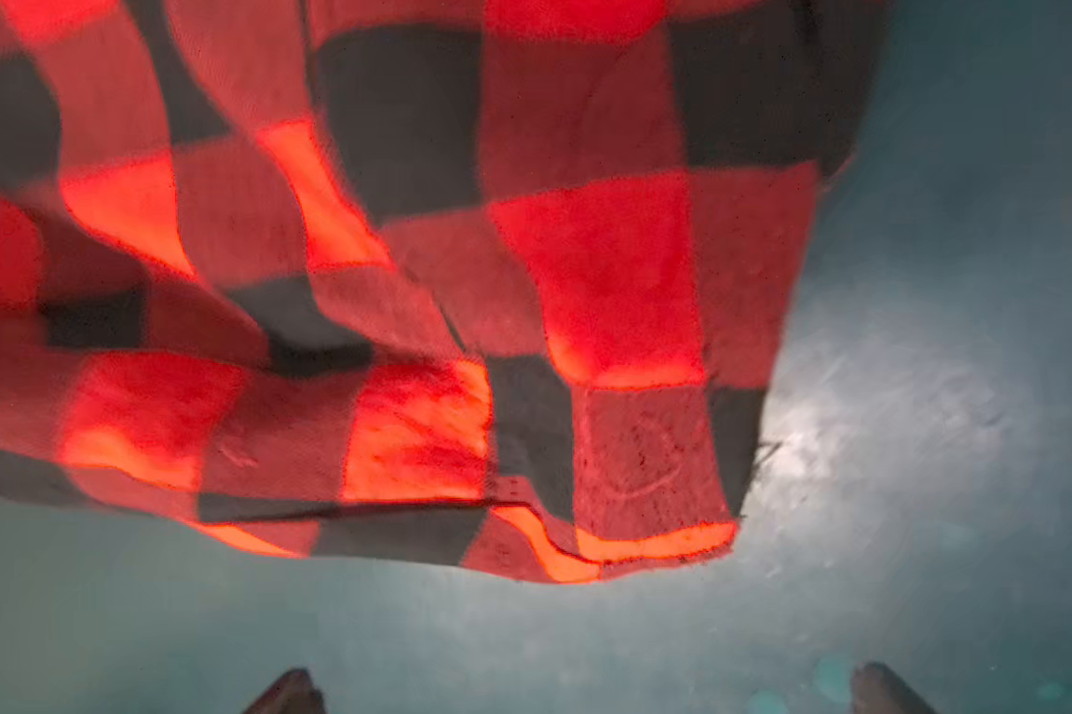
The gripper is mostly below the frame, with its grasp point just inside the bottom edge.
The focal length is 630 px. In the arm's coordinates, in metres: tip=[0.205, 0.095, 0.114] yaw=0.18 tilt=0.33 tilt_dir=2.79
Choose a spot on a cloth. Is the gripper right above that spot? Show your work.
Cloth: at (241, 168)
Spot straight below the gripper: (655, 418)
Offset right in the image ~ -0.113 m
Offset up in the image ~ 0.069 m
Image right, in the arm's axes = (cos(yaw), sin(yaw)) = (cos(0.18), sin(0.18)) = (0.984, 0.179)
Image up, in the arm's axes = (-sin(yaw), cos(yaw)) = (-0.179, 0.984)
Move = offset right * image right + offset up * image up = -0.113 * (0.984, 0.179) + 0.069 * (-0.179, 0.984) = (-0.124, 0.048) m
Goal = tip + move = (0.205, 0.095) + (-0.124, 0.048) = (0.081, 0.143) m
Distance to move = sqrt((-0.124)**2 + 0.048**2) = 0.133 m
Lined up (within 0.02 m)? 0.133 >= 0.02, so no
